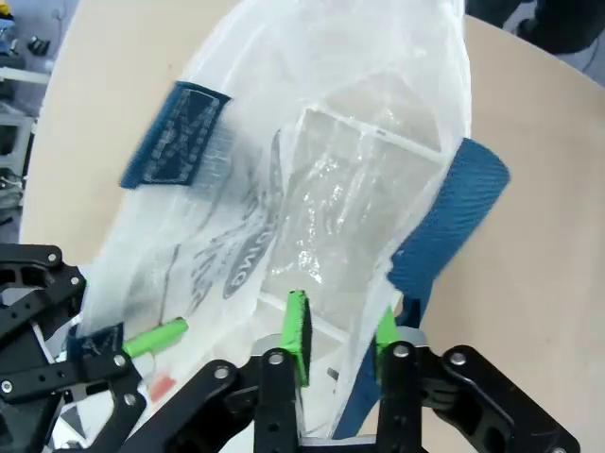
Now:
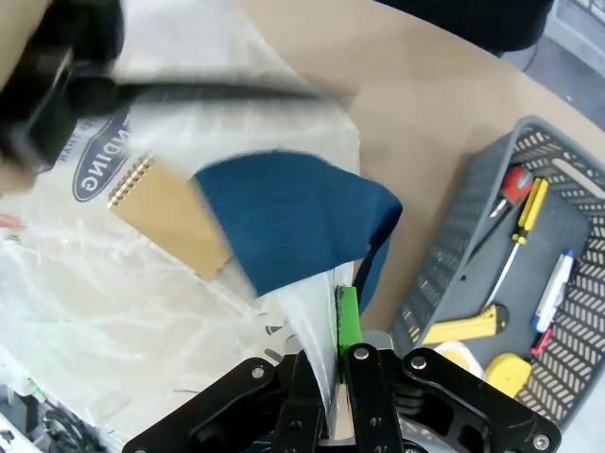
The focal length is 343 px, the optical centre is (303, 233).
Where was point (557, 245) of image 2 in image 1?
out of view
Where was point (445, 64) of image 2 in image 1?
[554, 92]
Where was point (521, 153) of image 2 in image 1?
out of view
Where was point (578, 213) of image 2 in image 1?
out of view
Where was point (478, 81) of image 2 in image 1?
[584, 111]
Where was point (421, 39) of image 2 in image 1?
[529, 64]
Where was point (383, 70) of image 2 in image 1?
[495, 99]
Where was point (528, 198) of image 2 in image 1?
out of view
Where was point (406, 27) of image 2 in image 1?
[514, 51]
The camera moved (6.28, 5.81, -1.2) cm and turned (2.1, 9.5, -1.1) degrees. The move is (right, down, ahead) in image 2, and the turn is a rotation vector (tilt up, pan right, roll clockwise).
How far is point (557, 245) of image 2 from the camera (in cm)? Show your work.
Same point in image 1: out of view, so can't triangulate
Depth by eye: about 34.6 cm
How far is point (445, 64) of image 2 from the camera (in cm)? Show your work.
Same point in image 1: (554, 92)
Lens distortion: too large to triangulate
Depth by eye: about 34.4 cm
